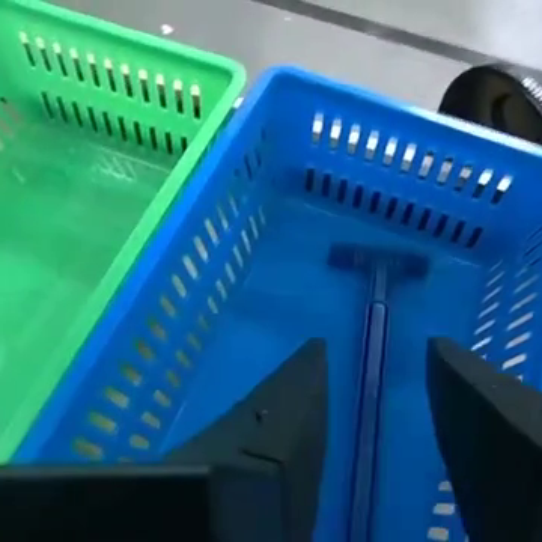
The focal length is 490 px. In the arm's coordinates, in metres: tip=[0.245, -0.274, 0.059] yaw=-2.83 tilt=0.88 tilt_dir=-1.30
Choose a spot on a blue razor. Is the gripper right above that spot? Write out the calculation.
Blue razor: at (372, 325)
Where the gripper would land: (359, 422)
Offset right in the image ≈ 0.005 m
Offset up in the image ≈ 0.034 m
Image right, in the arm's axes = (cos(yaw), sin(yaw)) = (cos(-2.83), sin(-2.83)) = (-0.952, -0.307)
Image up, in the arm's axes = (-sin(yaw), cos(yaw)) = (0.307, -0.952)
Move = offset right * image right + offset up * image up = 0.005 * (-0.952, -0.307) + 0.034 * (0.307, -0.952) = (0.006, -0.034) m
Target = tip + move = (0.245, -0.274) + (0.006, -0.034) = (0.251, -0.308) m
Length of the move = sqrt(0.006^2 + (-0.034)^2) = 0.035 m
Lined up (within 0.02 m)? 0.035 >= 0.02, so no
